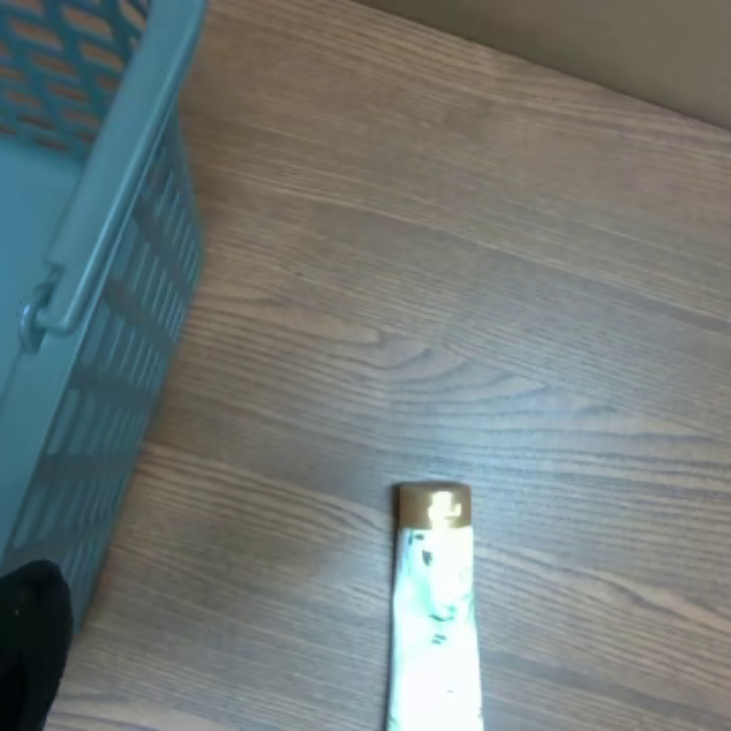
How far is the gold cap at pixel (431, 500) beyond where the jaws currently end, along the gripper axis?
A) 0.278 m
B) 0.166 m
A)
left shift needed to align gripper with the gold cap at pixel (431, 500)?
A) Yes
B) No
B)
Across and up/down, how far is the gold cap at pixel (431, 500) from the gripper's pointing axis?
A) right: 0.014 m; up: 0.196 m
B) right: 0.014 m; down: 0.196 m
B)
